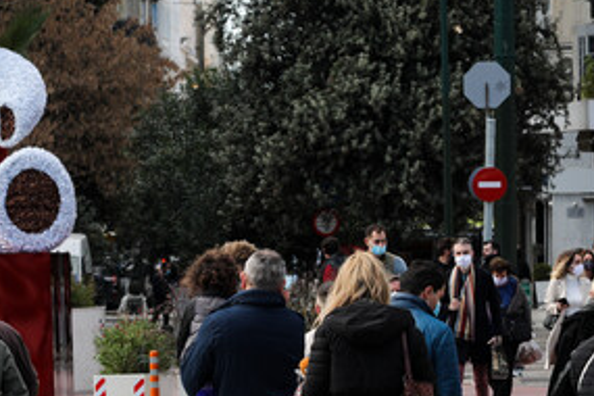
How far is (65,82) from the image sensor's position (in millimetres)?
53268

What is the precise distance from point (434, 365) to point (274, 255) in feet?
3.31

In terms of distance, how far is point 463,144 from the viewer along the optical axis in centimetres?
4391

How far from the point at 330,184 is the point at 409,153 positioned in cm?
169

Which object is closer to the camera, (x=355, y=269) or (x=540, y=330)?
(x=355, y=269)

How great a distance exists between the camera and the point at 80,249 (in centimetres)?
5443

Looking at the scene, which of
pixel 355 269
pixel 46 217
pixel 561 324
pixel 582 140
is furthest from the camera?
pixel 582 140

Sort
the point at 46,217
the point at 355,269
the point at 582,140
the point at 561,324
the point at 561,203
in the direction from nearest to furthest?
1. the point at 355,269
2. the point at 561,324
3. the point at 46,217
4. the point at 582,140
5. the point at 561,203

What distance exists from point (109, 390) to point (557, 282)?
15.3 feet

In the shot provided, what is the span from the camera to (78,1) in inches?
2242

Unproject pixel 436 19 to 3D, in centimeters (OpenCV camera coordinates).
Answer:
(272, -348, 4357)

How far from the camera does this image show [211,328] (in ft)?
32.5

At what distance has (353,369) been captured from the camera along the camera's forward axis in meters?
9.29

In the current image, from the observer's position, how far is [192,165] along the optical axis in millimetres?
50418

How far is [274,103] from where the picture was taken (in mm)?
43477

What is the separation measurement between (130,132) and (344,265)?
45.8m

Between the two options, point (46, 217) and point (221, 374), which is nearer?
point (221, 374)

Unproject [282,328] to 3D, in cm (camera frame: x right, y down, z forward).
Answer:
(-7, 59, 995)

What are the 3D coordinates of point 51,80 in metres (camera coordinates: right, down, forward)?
(-5.91, -2.84, 53.09)

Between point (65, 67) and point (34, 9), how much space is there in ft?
73.0

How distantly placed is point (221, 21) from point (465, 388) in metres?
19.2

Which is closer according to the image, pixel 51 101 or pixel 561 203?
pixel 51 101

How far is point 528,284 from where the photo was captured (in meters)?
49.8
